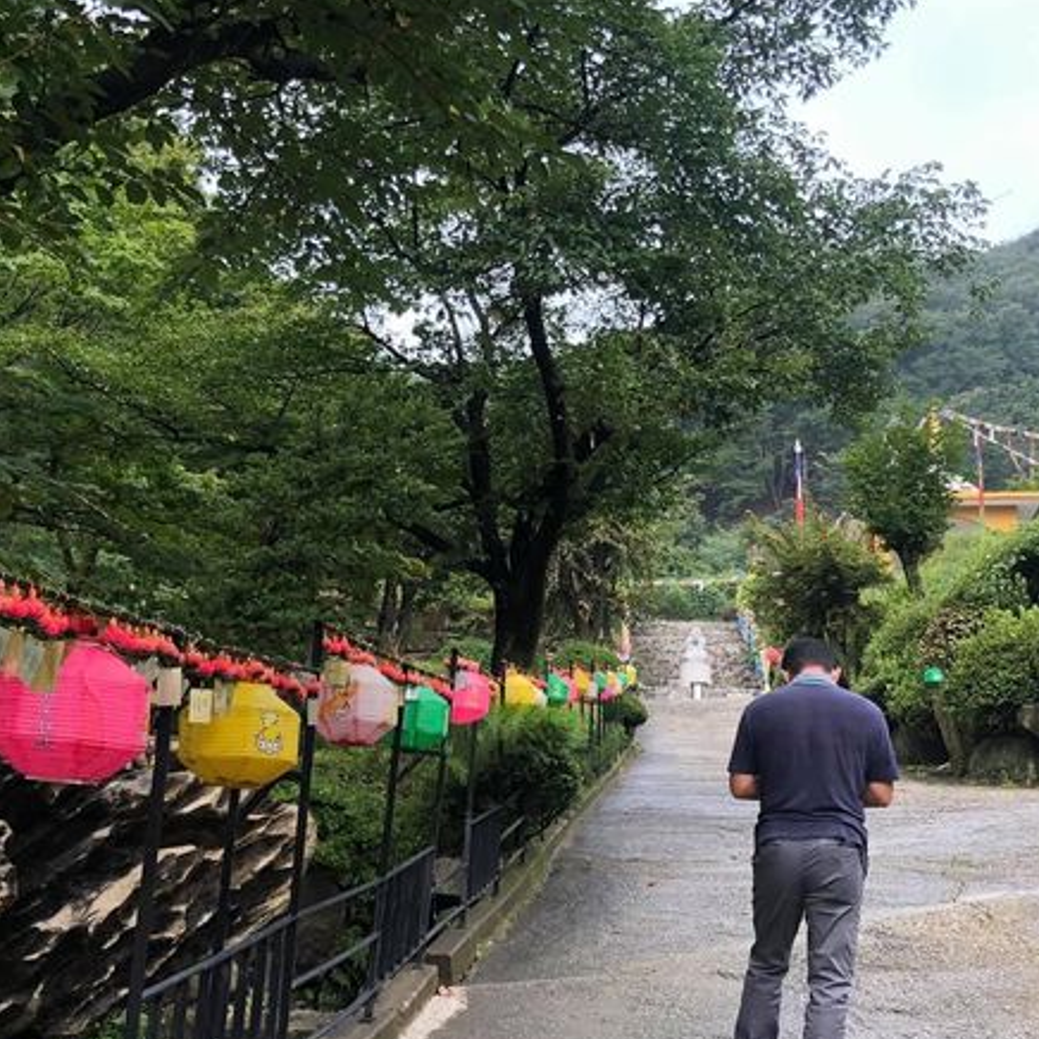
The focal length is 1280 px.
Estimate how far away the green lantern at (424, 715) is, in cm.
717.2
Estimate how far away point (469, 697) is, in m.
7.902
